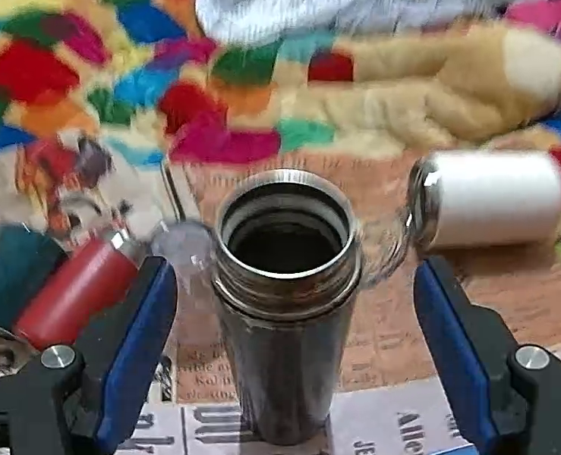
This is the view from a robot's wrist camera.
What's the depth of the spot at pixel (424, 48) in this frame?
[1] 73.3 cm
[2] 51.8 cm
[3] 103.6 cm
[1]
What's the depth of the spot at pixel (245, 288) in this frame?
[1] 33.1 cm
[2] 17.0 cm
[2]
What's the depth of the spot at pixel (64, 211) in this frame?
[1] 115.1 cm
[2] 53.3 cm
[2]
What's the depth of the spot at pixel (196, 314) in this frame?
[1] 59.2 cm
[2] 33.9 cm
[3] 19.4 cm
[2]
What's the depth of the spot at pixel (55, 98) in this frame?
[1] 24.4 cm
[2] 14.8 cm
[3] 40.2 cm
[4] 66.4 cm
[4]
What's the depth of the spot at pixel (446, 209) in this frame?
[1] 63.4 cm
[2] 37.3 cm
[2]
